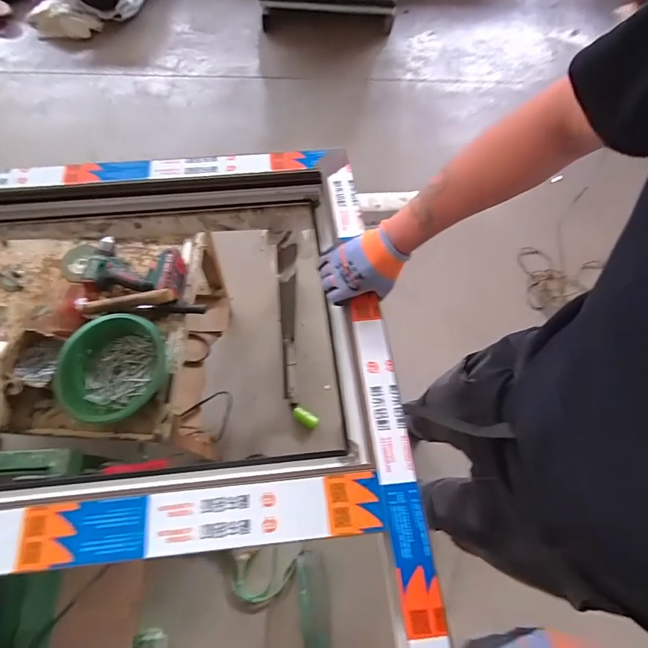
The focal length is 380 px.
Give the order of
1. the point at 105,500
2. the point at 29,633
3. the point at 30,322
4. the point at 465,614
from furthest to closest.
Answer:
the point at 465,614
the point at 30,322
the point at 29,633
the point at 105,500

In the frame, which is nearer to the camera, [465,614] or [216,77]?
[465,614]

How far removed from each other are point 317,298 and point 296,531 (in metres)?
1.030

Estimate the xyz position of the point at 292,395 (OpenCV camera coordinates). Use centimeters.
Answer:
(-12.3, 26.1, 140.4)

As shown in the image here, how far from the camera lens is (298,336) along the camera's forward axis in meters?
1.455

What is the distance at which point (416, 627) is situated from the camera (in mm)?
451

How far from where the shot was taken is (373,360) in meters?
0.564

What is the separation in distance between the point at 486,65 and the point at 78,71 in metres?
2.487

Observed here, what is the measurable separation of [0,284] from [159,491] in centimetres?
77.6

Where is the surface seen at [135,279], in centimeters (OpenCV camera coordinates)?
(-45.0, -10.6, 85.6)

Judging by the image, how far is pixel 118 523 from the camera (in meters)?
0.458

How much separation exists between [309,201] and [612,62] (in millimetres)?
511

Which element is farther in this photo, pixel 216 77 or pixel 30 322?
pixel 216 77

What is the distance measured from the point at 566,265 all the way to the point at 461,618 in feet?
4.831

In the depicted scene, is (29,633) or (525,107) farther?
(29,633)

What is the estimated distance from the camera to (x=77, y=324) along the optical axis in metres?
0.809

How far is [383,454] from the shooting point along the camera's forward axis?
515mm

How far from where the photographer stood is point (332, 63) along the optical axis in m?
2.239

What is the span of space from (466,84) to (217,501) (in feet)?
8.470

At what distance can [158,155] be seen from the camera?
2.365m

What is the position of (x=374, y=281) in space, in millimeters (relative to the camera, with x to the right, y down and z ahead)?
(71, -64, 558)

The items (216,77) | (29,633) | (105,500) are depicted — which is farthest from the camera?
(216,77)

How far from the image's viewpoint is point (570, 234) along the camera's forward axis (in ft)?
5.684
